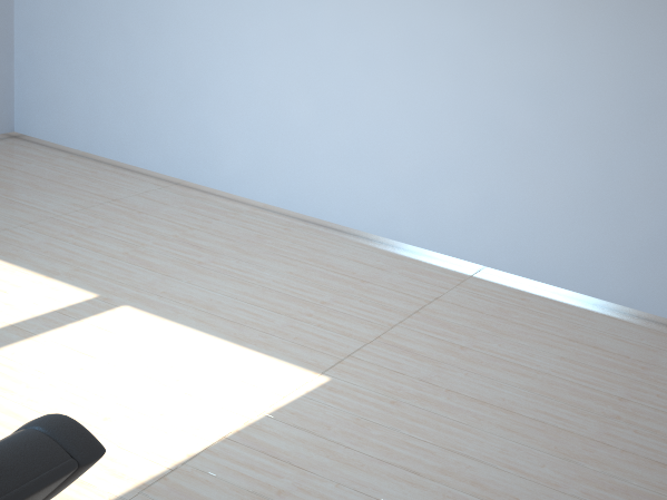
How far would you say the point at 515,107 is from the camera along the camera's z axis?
5.76 m

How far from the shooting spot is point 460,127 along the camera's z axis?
19.6 feet

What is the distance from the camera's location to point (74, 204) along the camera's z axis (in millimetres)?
6513

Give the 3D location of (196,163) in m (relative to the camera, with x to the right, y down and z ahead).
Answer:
(-0.96, -0.61, 7.07)

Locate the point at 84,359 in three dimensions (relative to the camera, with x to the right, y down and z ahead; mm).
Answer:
(-1105, 486, 4469)

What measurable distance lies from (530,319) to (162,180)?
3060mm

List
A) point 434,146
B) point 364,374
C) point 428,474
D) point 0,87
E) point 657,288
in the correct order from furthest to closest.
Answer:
1. point 0,87
2. point 434,146
3. point 657,288
4. point 364,374
5. point 428,474

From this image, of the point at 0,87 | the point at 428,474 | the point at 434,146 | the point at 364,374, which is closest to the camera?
the point at 428,474

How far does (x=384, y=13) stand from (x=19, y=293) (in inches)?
106

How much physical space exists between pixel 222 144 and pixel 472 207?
6.24ft

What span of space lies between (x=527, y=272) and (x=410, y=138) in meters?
1.11

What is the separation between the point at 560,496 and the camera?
3768mm

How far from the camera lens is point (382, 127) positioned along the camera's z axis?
6.25 m

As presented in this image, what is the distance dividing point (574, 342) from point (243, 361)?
1.81 m

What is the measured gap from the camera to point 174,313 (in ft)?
16.5

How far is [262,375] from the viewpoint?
4.48m

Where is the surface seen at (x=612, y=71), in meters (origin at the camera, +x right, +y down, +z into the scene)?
(1.55, -0.99, 5.42)

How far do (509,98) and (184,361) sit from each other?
252 centimetres

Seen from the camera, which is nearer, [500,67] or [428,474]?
[428,474]

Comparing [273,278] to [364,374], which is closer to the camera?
[364,374]

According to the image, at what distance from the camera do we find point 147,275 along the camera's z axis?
5.48 metres

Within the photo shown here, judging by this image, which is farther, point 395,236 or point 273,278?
point 395,236

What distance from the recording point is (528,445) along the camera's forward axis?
162 inches
